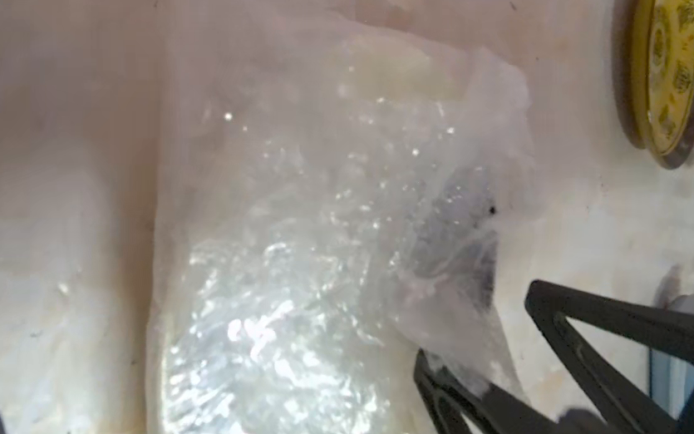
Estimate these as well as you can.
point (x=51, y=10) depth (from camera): 111 millimetres.
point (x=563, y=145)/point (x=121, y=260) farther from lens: Point (x=563, y=145).
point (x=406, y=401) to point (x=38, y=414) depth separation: 92 millimetres.
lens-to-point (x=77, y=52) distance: 117 millimetres.
